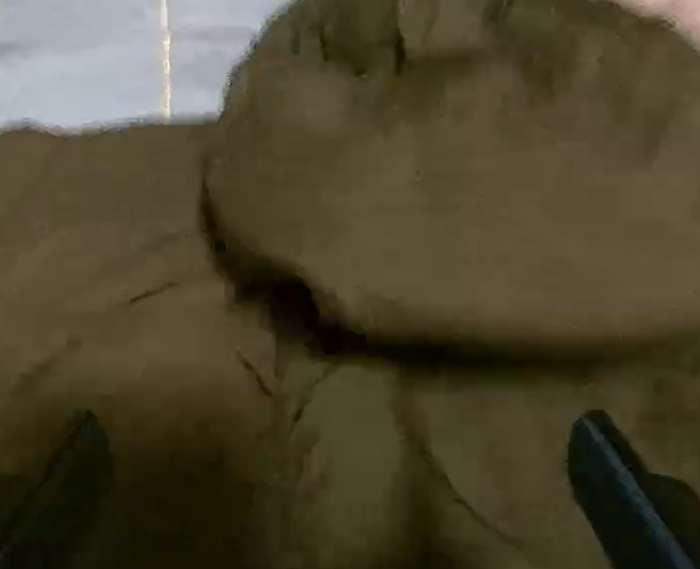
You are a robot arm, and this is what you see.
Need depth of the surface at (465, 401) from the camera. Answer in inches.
8.2 in
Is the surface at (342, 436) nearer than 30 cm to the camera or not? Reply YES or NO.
YES
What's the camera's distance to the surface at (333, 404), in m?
0.200 m
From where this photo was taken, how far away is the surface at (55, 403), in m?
0.182 m
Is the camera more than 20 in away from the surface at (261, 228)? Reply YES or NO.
NO
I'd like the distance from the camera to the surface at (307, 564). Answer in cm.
17.8 cm
